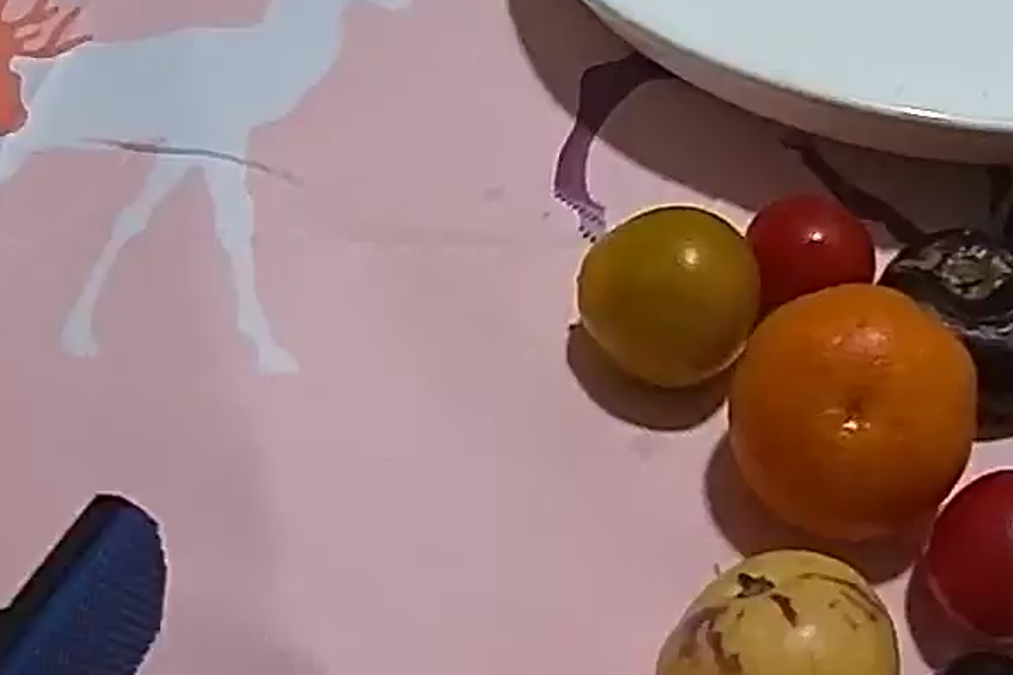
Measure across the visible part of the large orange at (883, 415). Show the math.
Physical size: about 4.6 cm
Endpoints: (729, 415), (978, 415)
Size in the image = 978 - 729 = 249 px
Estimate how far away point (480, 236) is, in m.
0.260
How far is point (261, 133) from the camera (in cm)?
28.9
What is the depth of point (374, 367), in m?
0.229
